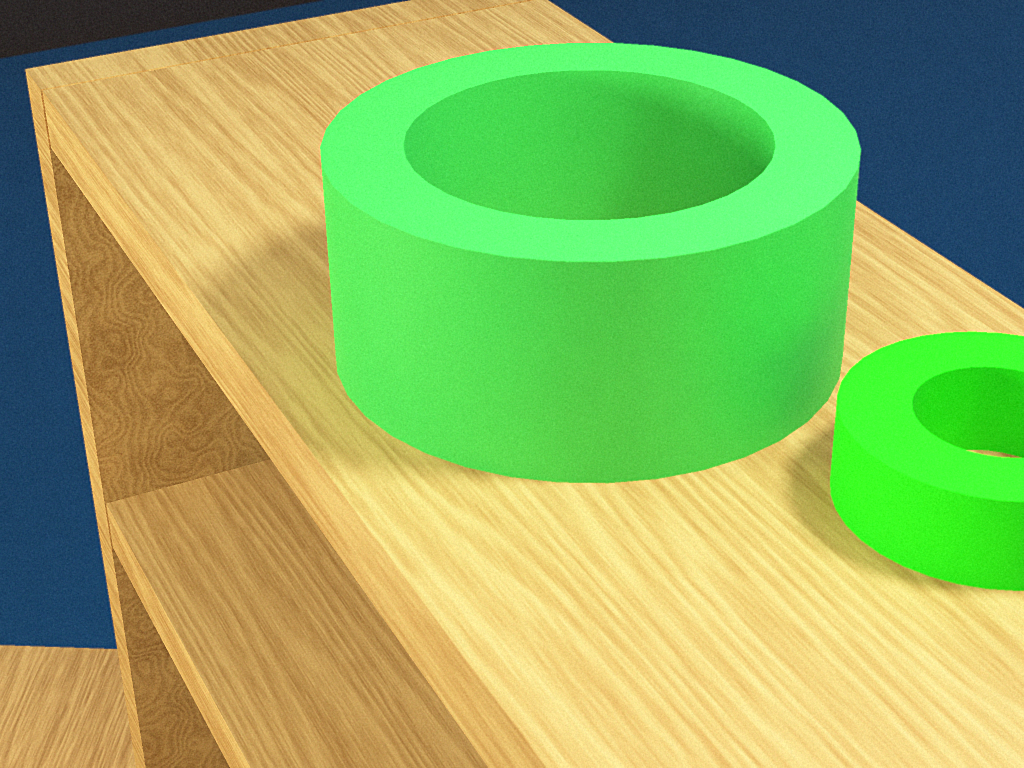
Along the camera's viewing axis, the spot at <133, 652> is 64.6 cm out.
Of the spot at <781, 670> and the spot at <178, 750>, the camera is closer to the spot at <781, 670>.
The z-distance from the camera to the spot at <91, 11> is 342.6 cm.
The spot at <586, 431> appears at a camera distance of 35.6 cm.
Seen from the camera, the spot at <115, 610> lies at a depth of 64.7 cm.
